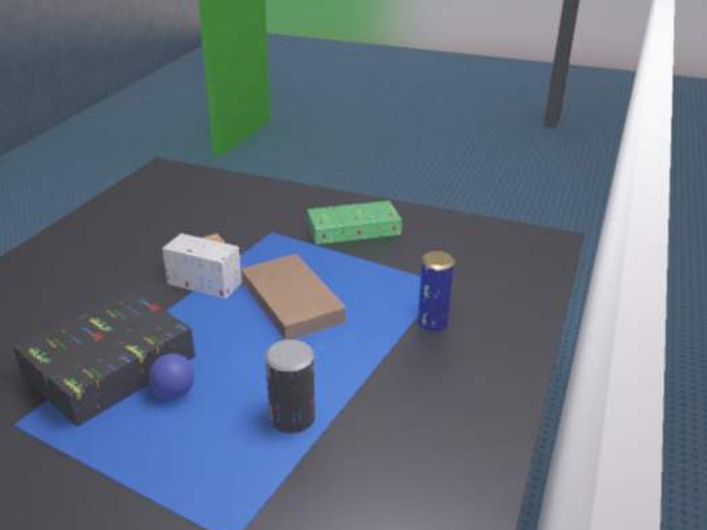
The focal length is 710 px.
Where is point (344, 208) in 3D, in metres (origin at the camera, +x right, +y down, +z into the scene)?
(-0.019, -0.121, 1.514)

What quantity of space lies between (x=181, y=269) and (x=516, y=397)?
0.63 meters

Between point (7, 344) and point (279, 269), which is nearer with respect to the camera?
point (7, 344)

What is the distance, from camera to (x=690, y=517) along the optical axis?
5.974 feet

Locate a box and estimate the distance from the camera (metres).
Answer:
[293,297], 1.232 metres

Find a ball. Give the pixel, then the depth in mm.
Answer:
[172, 376], 1020 mm

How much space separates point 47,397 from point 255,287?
38.4 centimetres

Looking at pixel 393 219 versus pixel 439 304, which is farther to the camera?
pixel 393 219

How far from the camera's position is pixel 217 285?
1.27 meters

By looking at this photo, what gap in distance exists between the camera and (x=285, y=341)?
3.226 ft

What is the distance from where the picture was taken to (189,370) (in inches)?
40.95

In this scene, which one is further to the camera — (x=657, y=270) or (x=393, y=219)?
(x=393, y=219)

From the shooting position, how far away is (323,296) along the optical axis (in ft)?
4.06

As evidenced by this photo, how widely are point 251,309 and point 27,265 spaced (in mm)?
481

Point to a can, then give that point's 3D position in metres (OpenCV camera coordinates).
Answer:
(290, 386), at (-0.084, 0.163, 0.951)

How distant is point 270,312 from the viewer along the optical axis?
1213mm

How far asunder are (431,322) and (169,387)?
43.9 centimetres

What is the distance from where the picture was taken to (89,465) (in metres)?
0.95

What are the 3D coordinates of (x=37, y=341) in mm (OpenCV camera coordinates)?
(-483, 117, 1074)

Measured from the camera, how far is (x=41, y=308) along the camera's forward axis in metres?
1.25
